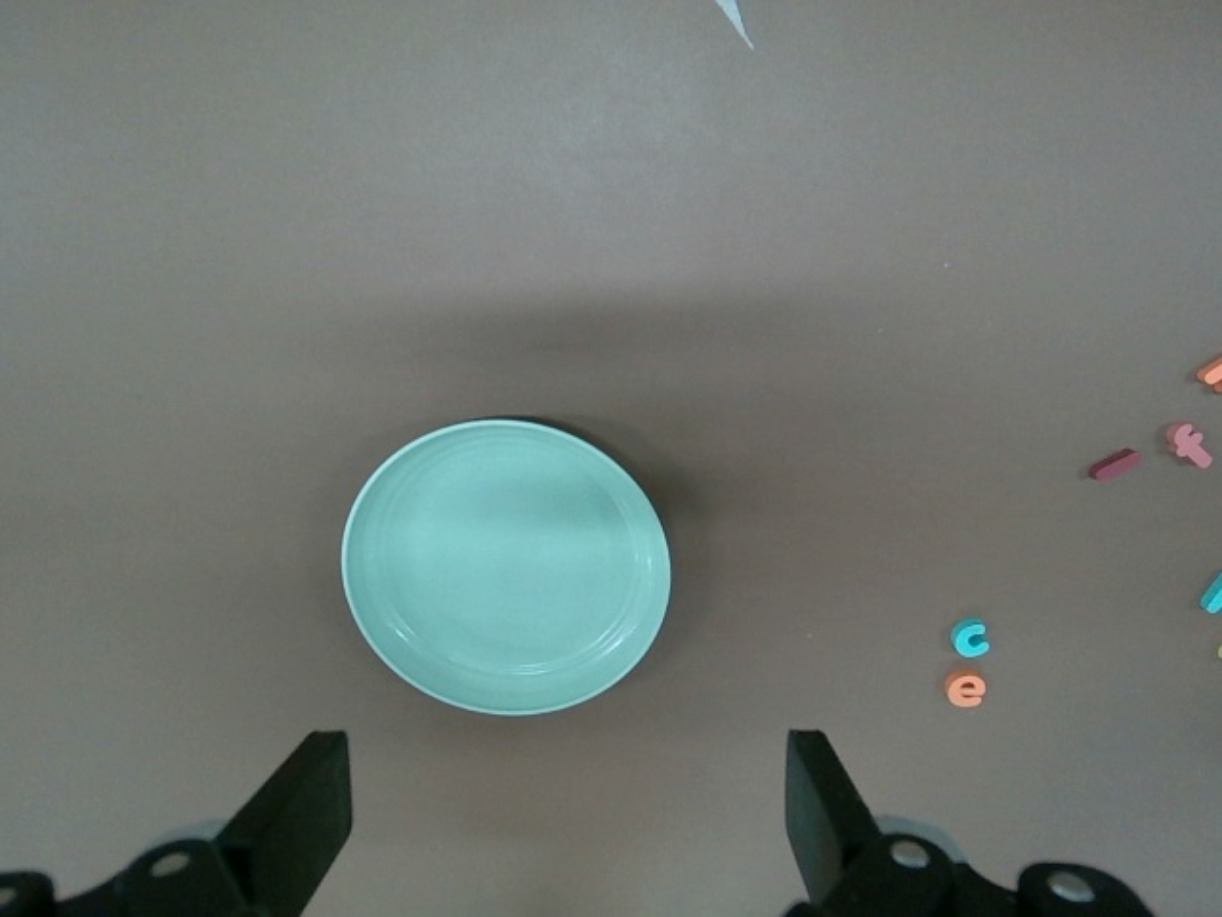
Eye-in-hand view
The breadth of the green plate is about 20 centimeters.
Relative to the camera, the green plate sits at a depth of 47 centimeters.
